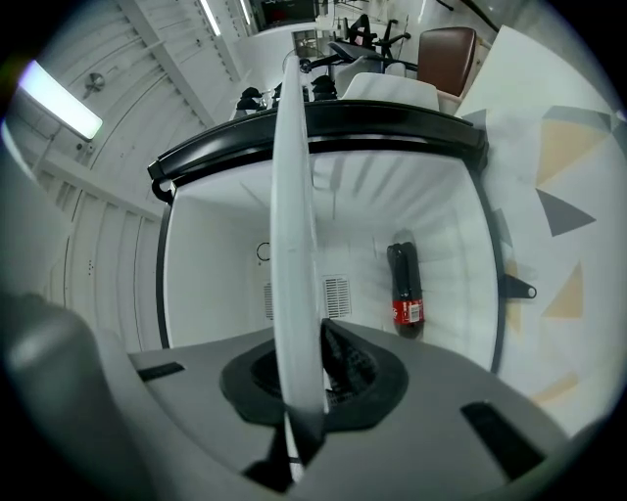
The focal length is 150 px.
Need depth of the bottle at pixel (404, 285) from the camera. about 26.0cm
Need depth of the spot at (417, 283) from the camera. about 25.5cm
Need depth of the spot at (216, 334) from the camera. about 20.2cm
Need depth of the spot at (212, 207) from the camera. about 20.3cm
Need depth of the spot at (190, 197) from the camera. about 16.8cm
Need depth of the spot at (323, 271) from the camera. about 32.1cm
